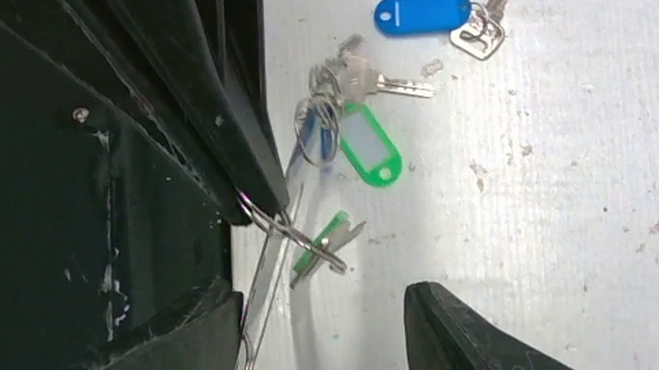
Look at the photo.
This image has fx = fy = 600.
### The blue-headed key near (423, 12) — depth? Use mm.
It's 301 millimetres away.

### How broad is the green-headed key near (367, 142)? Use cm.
That'd be about 2.4 centimetres.

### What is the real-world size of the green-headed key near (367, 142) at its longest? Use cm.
4.4 centimetres end to end.

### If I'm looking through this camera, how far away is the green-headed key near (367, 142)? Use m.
That's 0.304 metres.

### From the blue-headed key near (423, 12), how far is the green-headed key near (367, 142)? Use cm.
7.2 centimetres

